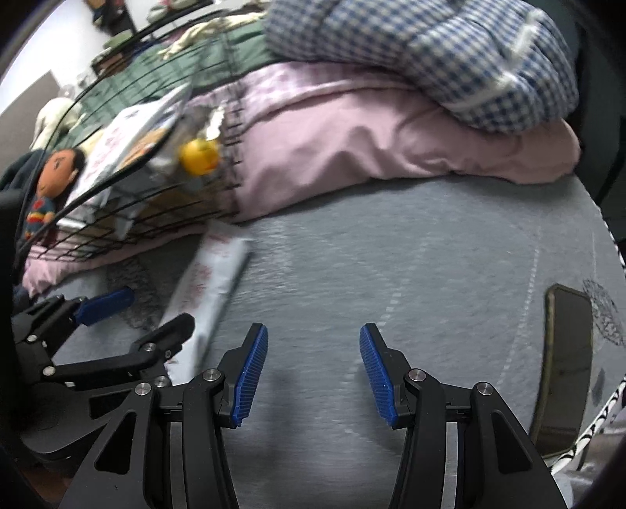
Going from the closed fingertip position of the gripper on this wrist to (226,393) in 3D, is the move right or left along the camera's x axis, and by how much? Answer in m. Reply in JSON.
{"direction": "left", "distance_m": 0.031}

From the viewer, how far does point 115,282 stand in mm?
206

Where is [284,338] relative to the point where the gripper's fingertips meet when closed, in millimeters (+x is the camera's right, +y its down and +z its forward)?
(-23, 18, 41)

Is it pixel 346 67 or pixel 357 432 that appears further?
pixel 346 67

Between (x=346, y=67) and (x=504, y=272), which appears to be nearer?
(x=504, y=272)

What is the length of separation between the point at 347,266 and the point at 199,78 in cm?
33.1

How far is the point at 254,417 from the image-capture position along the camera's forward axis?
14.7 cm

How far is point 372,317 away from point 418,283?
0.046 m

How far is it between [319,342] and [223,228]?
0.410 ft

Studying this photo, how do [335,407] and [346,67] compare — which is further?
[346,67]

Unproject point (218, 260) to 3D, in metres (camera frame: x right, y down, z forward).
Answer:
(-0.075, -0.003, 0.179)

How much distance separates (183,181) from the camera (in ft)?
0.487

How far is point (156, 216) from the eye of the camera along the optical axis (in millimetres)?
176

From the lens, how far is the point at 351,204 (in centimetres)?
20.7

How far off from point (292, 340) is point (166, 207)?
0.152 meters

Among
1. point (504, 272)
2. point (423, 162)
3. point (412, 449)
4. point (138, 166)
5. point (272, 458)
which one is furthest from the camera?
point (423, 162)

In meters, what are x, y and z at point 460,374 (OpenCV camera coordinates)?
(0.110, 0.083, 0.142)

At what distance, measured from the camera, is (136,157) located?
10.8 centimetres

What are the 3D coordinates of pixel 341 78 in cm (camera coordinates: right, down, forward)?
(3.0, -20.5, 20.5)

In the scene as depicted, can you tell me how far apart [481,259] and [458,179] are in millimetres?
90

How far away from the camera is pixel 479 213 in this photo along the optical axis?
7.53 inches

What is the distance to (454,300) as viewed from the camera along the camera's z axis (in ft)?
0.542

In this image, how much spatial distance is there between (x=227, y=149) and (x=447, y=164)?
22.6 cm

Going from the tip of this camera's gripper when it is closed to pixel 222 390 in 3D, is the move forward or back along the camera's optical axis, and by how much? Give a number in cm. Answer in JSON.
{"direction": "back", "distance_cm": 5.8}

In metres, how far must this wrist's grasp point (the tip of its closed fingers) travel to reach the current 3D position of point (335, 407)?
0.067

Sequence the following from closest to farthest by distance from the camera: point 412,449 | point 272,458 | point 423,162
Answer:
point 412,449 < point 272,458 < point 423,162

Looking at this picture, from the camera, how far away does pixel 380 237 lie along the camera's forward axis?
7.60 inches
